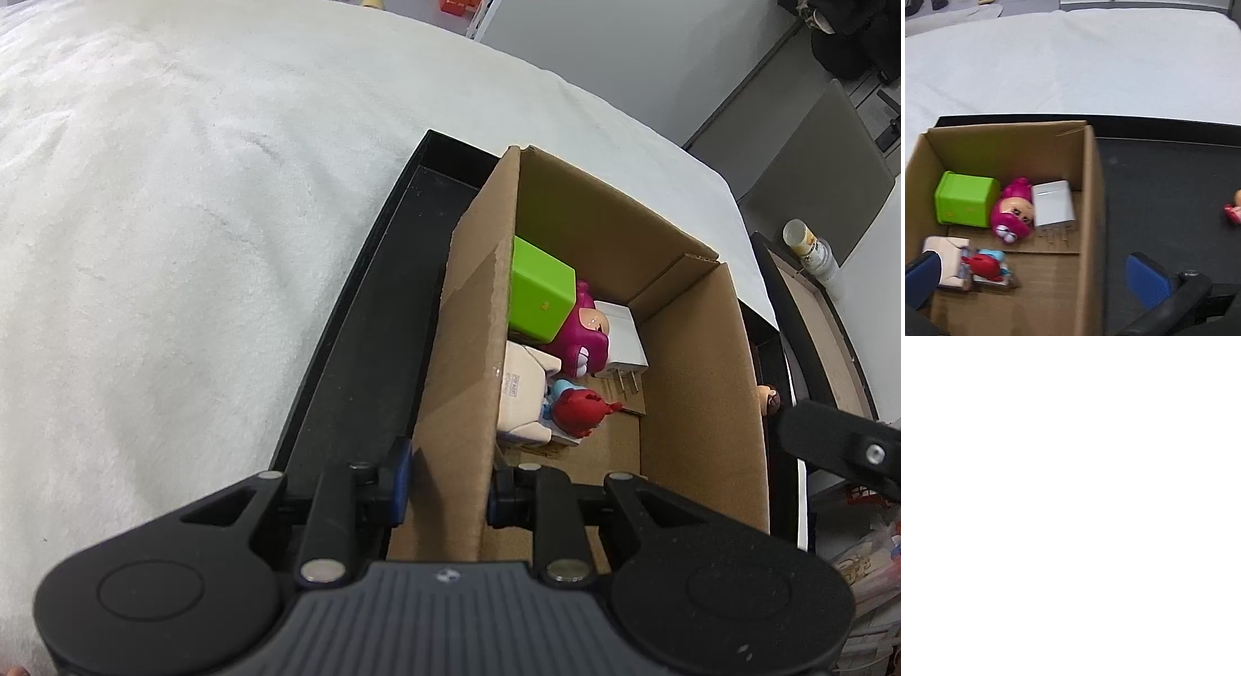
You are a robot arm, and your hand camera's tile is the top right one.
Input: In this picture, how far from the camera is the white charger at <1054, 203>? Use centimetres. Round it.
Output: 26
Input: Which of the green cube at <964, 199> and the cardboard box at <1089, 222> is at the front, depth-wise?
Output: cardboard box
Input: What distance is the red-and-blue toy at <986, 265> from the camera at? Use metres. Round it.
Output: 0.22
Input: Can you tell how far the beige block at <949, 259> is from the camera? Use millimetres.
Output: 229
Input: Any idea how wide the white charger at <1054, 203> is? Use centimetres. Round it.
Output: 3
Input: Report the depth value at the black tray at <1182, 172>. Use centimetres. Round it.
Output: 29
